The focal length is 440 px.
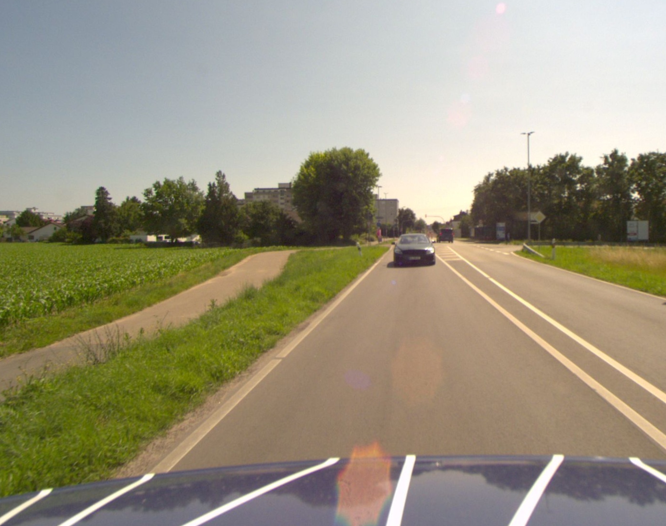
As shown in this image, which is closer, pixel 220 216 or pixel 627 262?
pixel 627 262

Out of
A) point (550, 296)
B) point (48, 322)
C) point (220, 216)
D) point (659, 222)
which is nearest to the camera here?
point (550, 296)

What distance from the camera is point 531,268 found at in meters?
17.8

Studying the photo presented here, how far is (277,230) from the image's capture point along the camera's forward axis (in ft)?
228

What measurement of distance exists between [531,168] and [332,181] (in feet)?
90.0

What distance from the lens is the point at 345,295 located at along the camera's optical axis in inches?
472

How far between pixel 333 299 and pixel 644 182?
56.6 m

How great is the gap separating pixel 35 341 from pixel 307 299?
5.83 m

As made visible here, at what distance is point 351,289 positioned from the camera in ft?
43.1

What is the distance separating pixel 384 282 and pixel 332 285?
8.74 ft

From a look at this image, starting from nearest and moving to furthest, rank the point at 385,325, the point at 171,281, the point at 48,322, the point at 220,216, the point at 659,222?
the point at 385,325
the point at 48,322
the point at 171,281
the point at 659,222
the point at 220,216

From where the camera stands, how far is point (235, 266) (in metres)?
30.3

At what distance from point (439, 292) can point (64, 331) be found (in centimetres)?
895

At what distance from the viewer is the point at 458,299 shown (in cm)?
1008

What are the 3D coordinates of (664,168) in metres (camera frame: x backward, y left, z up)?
(-47.46, -41.28, 11.64)

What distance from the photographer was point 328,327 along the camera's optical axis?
8084mm

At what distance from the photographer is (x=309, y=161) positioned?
209 feet

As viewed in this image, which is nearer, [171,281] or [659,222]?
[171,281]

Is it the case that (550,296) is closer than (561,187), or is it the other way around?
(550,296)

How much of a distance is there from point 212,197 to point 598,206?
61885 millimetres

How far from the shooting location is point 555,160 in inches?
2160

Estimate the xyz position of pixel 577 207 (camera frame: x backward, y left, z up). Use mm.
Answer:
(-51832, -31727, 7179)

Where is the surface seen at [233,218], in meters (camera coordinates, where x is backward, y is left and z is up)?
(-79.51, 16.44, 7.74)
